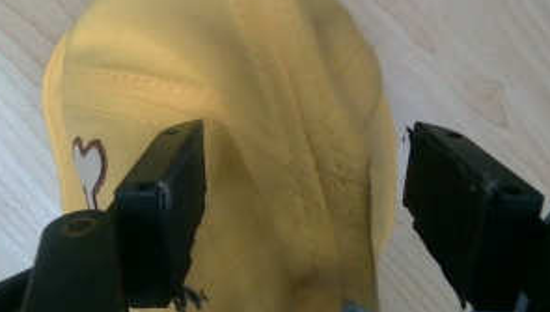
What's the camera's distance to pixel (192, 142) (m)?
Pixel (192, 142) sits about 0.086 m away.
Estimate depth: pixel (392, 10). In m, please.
It's about 0.240 m away.
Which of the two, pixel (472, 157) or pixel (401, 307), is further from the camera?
Pixel (401, 307).
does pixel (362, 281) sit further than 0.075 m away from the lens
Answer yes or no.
yes
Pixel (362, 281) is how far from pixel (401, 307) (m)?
Around 0.161 m.
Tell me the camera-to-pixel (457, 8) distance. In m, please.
Pixel (457, 8) sits about 0.250 m away.
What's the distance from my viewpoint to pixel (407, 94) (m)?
About 0.243 m from the camera.
